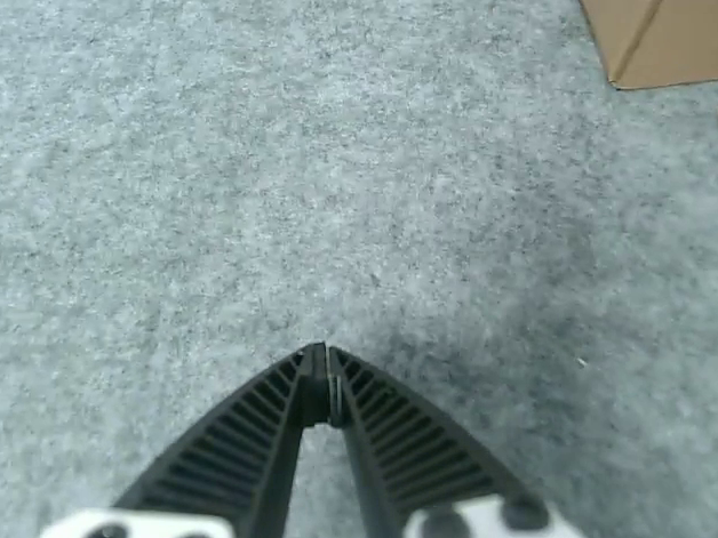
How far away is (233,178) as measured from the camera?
19.2 cm

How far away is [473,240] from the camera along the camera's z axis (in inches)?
7.01

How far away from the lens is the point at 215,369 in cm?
16.6

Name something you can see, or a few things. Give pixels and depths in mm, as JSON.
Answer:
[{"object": "box", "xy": [668, 35], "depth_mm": 176}]

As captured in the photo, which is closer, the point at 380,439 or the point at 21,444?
the point at 380,439

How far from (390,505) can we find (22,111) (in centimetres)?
21.8

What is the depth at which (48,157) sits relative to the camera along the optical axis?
0.201 m

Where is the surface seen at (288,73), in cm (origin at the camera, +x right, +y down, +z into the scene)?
(-2.9, -8.0, 21.1)

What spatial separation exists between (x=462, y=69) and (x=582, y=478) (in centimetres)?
15.4

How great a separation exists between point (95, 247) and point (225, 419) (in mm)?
114

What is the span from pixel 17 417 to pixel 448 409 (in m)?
0.136

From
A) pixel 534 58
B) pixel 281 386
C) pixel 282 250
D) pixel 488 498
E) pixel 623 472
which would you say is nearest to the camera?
pixel 488 498

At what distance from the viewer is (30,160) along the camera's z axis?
0.658 feet

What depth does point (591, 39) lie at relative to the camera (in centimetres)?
21.0

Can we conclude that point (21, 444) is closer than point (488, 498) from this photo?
No

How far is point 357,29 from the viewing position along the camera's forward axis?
21.9 centimetres

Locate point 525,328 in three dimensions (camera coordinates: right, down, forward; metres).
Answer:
(0.053, 0.019, 0.166)

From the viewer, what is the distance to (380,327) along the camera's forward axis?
0.553ft
